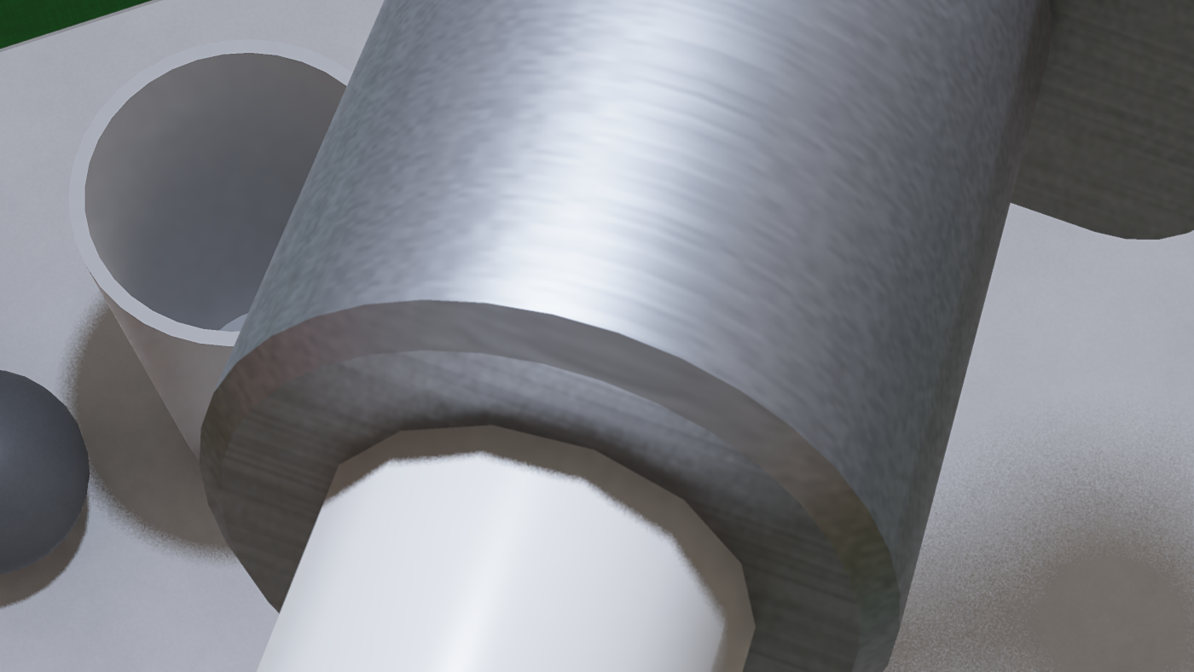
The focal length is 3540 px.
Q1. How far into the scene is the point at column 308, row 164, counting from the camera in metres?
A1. 0.717 meters.

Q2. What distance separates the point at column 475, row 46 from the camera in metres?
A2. 0.318 meters.

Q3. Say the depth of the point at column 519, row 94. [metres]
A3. 0.311 meters.

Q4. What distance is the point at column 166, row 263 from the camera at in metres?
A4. 0.730 meters.

